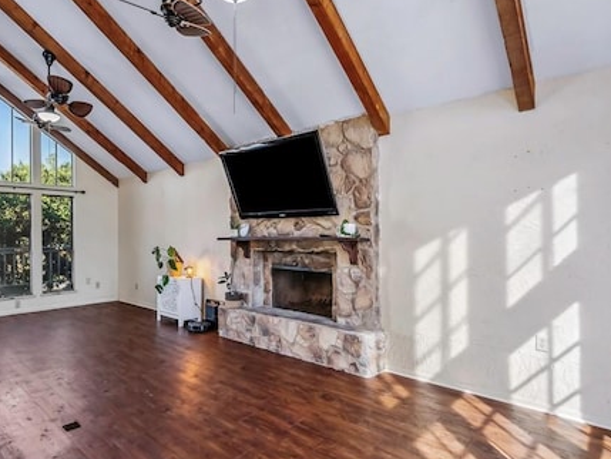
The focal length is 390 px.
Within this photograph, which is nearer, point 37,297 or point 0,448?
point 0,448

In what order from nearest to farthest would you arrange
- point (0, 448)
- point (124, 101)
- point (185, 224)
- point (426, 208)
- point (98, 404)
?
point (0, 448) < point (98, 404) < point (426, 208) < point (124, 101) < point (185, 224)

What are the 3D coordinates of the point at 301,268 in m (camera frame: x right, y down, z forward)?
(-0.09, 0.52, 5.23)

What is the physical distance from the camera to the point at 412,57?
3.82 meters

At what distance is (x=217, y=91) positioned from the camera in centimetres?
485

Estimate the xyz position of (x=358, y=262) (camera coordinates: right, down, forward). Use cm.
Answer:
(56, 38, 463)

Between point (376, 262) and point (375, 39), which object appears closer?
point (375, 39)

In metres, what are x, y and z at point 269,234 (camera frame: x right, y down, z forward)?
(-0.53, 0.07, 5.52)

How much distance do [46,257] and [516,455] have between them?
784 cm

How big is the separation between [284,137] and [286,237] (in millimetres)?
1261

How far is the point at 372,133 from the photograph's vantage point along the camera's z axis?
4509 millimetres

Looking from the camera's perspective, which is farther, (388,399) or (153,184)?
(153,184)

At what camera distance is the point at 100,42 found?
4463 millimetres

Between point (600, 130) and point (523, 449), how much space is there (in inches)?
97.1

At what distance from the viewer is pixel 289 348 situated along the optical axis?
15.7 ft

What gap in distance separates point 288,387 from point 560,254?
2.60m

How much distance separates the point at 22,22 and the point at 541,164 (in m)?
5.62

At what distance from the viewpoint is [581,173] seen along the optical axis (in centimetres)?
351

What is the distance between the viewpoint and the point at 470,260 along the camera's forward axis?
13.0 ft

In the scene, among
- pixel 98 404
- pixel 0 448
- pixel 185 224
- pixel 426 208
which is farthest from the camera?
pixel 185 224

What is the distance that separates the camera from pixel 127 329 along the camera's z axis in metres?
5.71

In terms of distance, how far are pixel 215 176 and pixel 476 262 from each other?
4069 mm

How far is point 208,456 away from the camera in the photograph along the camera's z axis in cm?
254
